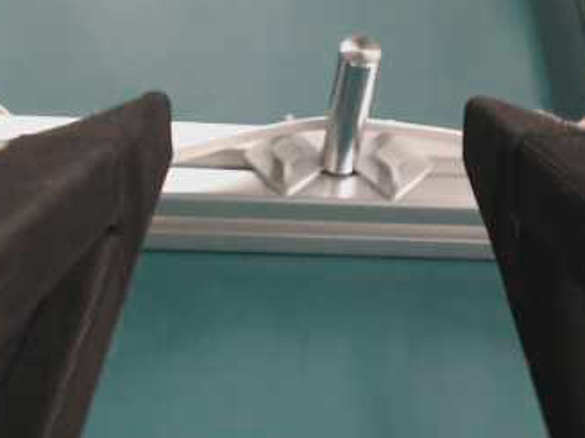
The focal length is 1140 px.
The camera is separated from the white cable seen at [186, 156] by 363 mm.
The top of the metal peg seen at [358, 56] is 84 mm above the table.
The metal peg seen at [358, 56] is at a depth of 322 mm.
